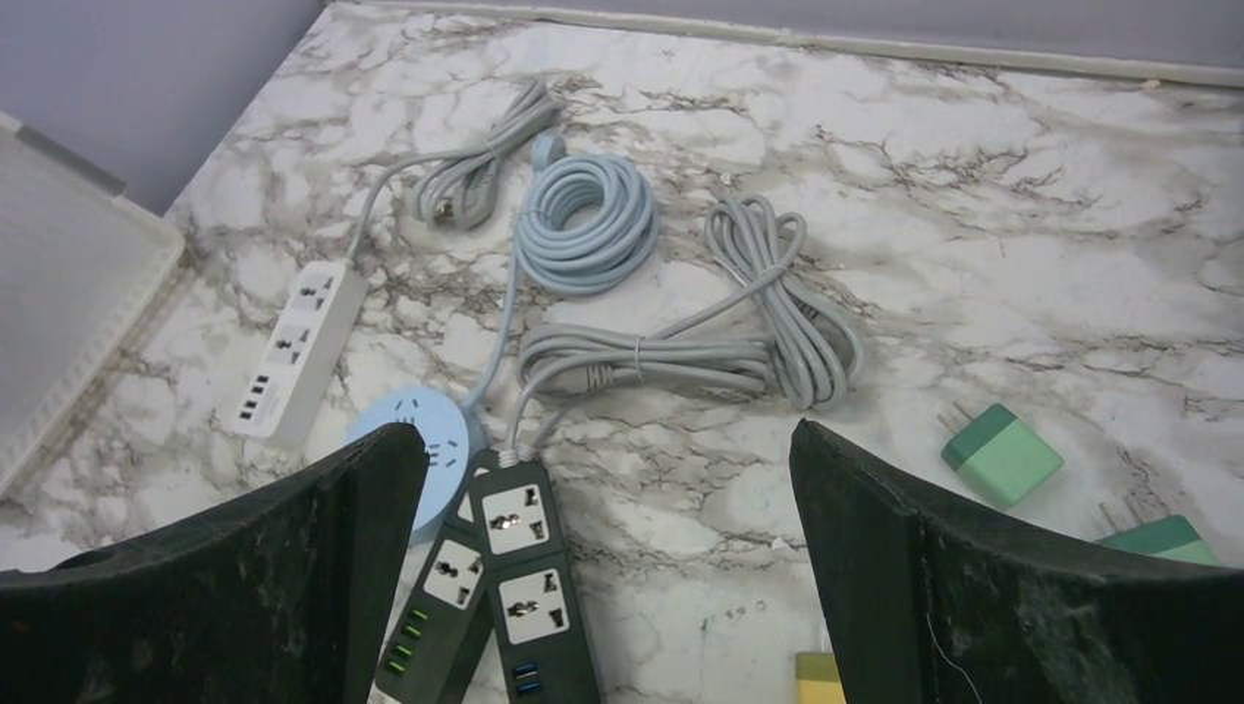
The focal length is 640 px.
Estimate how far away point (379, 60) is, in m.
0.702
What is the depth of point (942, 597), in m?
0.077
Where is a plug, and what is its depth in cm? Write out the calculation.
Pixel: (995, 453)
Edges: (965, 482), (1021, 421)
Size in the image = √((1021 - 965)² + (482 - 421)²) = 83 px
Real size ≈ 4.5 cm
Distance = focal length × real size / size in the image = 640 × 4.5 / 83 = 34.7 cm
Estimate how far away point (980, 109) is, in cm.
46.8
